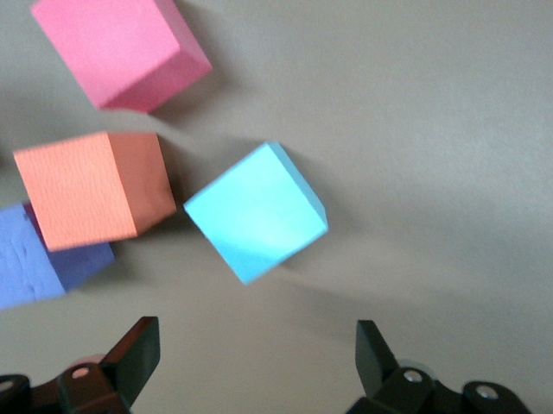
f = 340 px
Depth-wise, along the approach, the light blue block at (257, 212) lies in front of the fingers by 2.9 centimeters.
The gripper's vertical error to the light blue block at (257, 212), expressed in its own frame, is 5.9 centimeters up.
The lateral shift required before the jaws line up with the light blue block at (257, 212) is 0.2 centimeters left.
